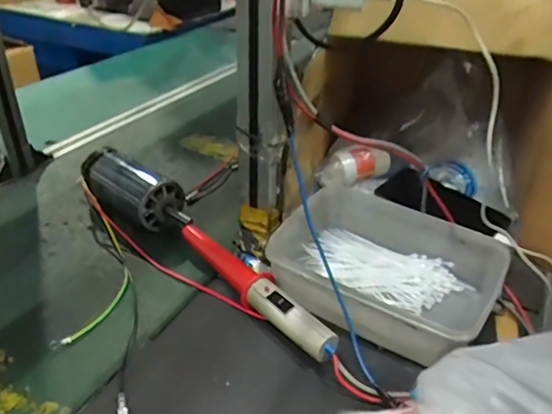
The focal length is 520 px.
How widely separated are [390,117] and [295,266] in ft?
1.034

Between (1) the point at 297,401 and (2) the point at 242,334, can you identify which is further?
(2) the point at 242,334

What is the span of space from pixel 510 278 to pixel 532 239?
5.4cm

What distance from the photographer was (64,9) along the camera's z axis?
4.889 feet

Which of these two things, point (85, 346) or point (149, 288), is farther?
point (149, 288)

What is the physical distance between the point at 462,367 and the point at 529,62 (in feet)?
1.184

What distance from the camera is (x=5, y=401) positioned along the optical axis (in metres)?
0.451

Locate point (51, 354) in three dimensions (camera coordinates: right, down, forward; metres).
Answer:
(-0.215, 0.141, 0.494)

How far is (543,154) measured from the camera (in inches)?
24.35

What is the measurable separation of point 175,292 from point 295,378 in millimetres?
167

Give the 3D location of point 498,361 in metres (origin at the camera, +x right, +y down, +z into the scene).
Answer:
(0.137, 0.095, 0.317)

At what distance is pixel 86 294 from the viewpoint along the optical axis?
1.865 ft

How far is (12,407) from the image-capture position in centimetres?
44.6

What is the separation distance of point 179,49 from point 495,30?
0.887 metres

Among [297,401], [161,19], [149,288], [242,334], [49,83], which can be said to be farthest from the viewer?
[161,19]

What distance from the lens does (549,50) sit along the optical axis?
1.939 ft

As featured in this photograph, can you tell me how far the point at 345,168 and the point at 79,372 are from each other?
39.3cm

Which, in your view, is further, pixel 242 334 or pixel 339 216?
pixel 339 216

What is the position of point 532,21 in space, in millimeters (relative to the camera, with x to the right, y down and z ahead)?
(253, -182, 508)

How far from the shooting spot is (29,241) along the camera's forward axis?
0.657m

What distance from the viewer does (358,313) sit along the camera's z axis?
0.484 metres

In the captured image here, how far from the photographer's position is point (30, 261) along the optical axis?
0.626 meters

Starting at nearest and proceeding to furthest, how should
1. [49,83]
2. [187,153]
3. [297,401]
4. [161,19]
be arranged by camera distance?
[297,401] → [187,153] → [49,83] → [161,19]
